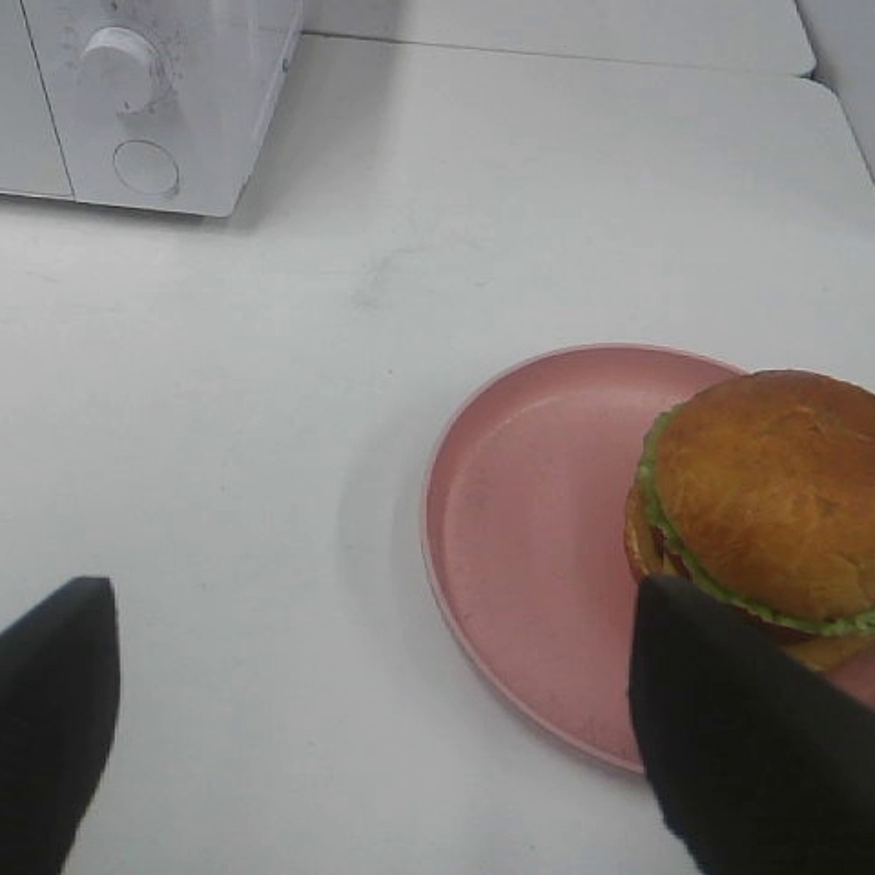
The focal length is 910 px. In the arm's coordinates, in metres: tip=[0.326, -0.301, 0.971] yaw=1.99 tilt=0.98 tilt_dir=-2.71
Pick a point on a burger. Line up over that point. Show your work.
Burger: at (788, 502)
Spot straight below the gripper: below the picture
Error right in the picture ≈ 0.138 m
Error up in the picture ≈ 0.105 m
Picture right, in the arm's axes = (cos(yaw), sin(yaw)) = (cos(1.99), sin(1.99)) = (-0.407, 0.913)
Picture up, in the arm's axes = (-sin(yaw), cos(yaw)) = (-0.913, -0.407)
Move = error right × picture right + error up × picture up = 0.138 × (-0.407, 0.913) + 0.105 × (-0.913, -0.407) = (-0.152, 0.083) m
Goal = tip + move = (0.326, -0.301) + (-0.152, 0.083) = (0.174, -0.218) m
Distance to move = √((-0.152)² + 0.083²) = 0.173 m
Lined up before the move (within 0.02 m)? 0.173 ≥ 0.02, so no
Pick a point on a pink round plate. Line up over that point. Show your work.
Pink round plate: at (524, 529)
Spot straight below the gripper: below the picture
Error right in the picture ≈ 0.065 m
Error up in the picture ≈ 0.141 m
Picture right, in the arm's axes = (cos(yaw), sin(yaw)) = (cos(1.99), sin(1.99)) = (-0.407, 0.913)
Picture up, in the arm's axes = (-sin(yaw), cos(yaw)) = (-0.913, -0.407)
Move = error right × picture right + error up × picture up = 0.065 × (-0.407, 0.913) + 0.141 × (-0.913, -0.407) = (-0.155, 0.002) m
Goal = tip + move = (0.326, -0.301) + (-0.155, 0.002) = (0.171, -0.299) m
Distance to move = √((-0.155)² + 0.002²) = 0.155 m
Lined up before the move (within 0.02 m)? 0.155 ≥ 0.02, so no
